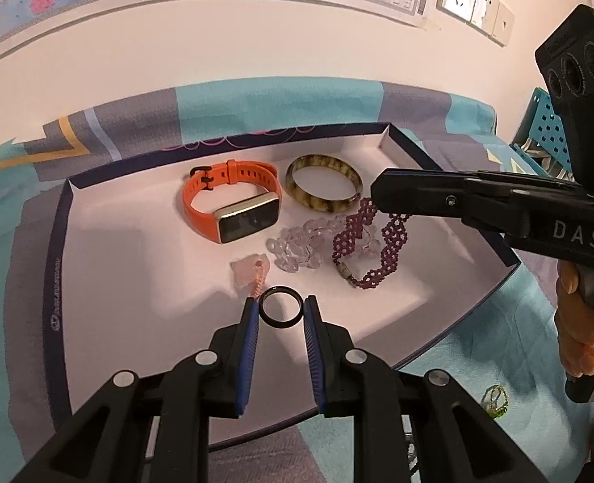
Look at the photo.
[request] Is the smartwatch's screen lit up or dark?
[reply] Dark
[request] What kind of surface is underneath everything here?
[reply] A patterned teal and grey cloth
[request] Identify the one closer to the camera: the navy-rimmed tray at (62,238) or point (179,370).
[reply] point (179,370)
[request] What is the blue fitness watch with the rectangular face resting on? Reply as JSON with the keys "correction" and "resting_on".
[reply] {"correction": "the watch strap is orange, not blue", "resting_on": "the white inside of a dark-rimmed tray"}
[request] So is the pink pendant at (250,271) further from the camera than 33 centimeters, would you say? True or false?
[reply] false
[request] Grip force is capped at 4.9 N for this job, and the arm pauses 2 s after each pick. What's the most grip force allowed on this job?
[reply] 4.9 N
